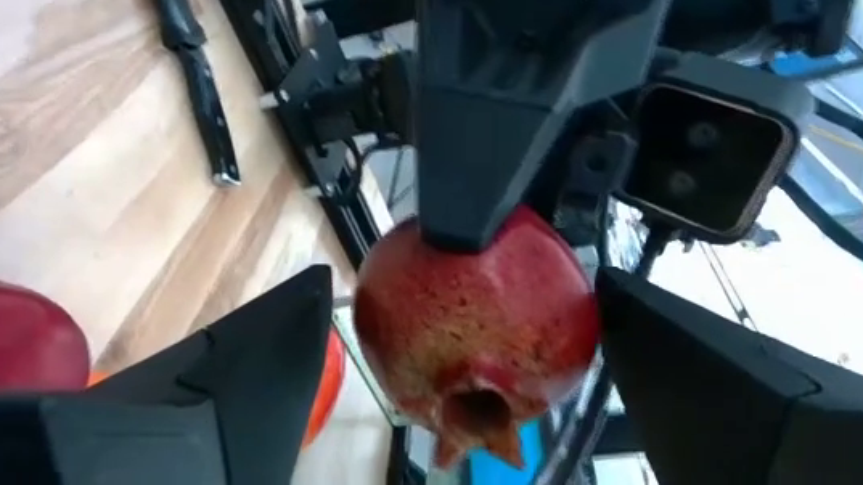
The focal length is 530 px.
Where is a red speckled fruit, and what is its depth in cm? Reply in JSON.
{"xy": [476, 323], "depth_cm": 8.3}
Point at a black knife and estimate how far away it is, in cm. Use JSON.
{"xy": [184, 37], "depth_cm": 36.7}
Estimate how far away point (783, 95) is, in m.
0.154
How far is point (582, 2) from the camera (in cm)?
11.9
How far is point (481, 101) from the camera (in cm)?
10.3
